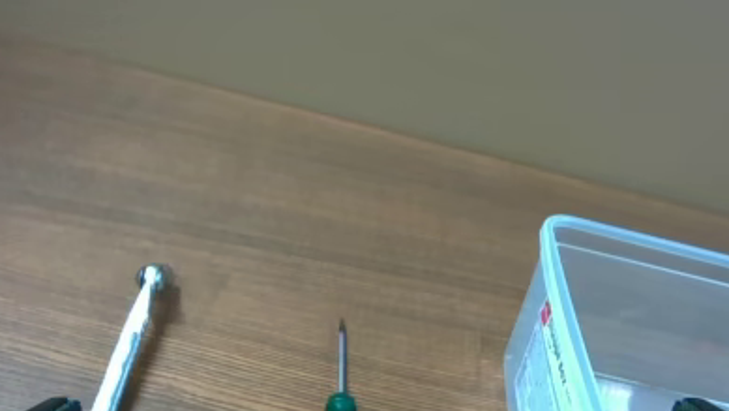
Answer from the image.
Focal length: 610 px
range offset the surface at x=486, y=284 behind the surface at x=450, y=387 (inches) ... 3.6
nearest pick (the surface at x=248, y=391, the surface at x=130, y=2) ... surface at x=248, y=391
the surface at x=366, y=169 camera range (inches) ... 21.1
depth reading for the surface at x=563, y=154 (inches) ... 24.1
